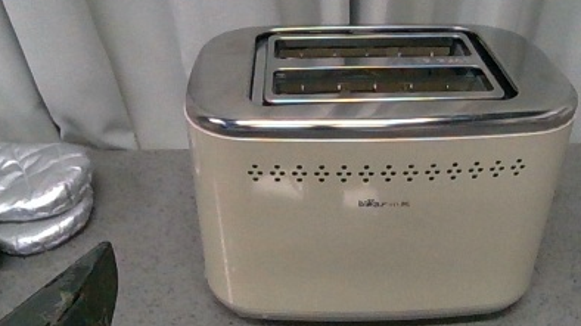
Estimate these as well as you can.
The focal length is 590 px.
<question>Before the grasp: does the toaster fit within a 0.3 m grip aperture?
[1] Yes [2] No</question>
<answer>[1]</answer>
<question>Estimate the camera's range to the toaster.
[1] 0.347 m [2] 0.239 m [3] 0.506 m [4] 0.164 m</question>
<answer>[1]</answer>
